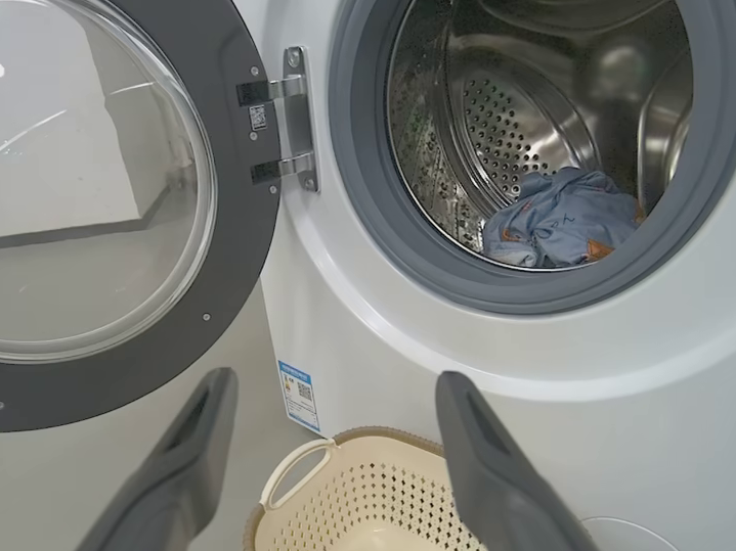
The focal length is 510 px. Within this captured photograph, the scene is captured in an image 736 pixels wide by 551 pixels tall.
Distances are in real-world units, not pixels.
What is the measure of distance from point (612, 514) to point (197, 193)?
456 millimetres

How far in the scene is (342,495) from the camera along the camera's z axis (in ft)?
1.787

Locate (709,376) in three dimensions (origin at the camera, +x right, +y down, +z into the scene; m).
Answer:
(0.230, 0.069, 0.353)

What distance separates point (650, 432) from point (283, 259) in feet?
1.292

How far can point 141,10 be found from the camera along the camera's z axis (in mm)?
367

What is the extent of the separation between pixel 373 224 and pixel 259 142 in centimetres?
13.3

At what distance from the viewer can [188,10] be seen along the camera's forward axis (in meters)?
0.388

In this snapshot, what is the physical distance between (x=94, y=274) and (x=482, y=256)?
0.374 meters

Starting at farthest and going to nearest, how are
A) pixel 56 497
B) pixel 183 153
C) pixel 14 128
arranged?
pixel 56 497
pixel 183 153
pixel 14 128

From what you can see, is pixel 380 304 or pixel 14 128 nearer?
pixel 14 128

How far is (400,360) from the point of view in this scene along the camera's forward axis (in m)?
0.532

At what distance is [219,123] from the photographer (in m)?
0.429

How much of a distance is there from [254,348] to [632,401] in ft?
2.220

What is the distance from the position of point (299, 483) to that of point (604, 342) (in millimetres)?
309

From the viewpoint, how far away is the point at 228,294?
49.0 cm

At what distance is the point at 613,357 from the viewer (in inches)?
16.02

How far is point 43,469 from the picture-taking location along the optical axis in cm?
66.4

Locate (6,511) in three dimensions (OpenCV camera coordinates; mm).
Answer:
(-474, 311, 597)

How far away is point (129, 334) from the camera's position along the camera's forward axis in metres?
0.431

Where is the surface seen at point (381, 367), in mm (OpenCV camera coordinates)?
(14, 103, 555)

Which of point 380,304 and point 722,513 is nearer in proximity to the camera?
point 722,513

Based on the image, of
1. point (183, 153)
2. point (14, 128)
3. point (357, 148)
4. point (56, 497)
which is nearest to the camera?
point (14, 128)

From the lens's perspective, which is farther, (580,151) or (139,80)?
(580,151)
